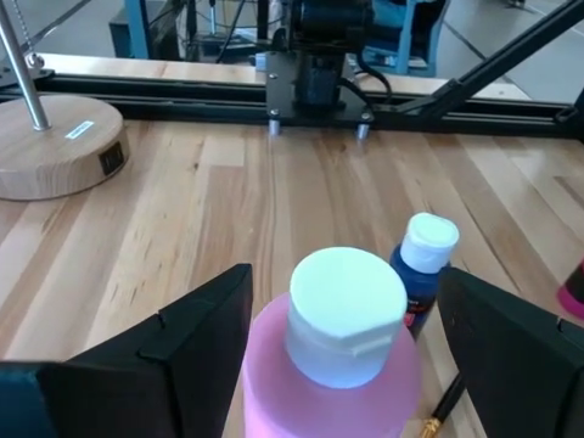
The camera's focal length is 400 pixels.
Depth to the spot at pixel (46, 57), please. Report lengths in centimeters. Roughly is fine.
56 cm

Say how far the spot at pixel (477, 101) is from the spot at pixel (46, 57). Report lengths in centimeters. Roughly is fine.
60 cm

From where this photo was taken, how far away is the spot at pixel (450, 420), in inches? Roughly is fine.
9 in

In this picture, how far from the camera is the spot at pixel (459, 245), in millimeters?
338 mm

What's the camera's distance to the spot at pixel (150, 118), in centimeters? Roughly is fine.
46 cm

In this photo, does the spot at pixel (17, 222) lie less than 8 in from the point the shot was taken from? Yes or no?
no

